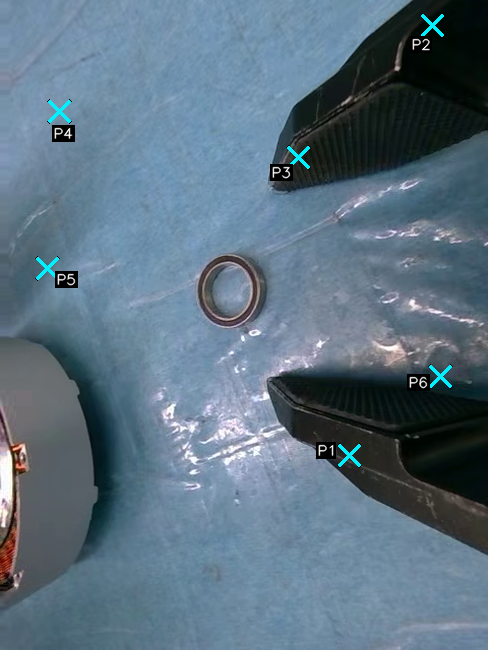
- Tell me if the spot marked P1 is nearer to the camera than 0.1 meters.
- Yep
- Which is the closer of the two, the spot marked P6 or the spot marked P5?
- The spot marked P6
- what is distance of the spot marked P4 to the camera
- ~0.152 meters
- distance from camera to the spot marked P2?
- ~0.057 meters
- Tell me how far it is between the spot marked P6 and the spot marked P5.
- ~0.143 meters
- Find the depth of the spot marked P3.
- ~0.086 meters
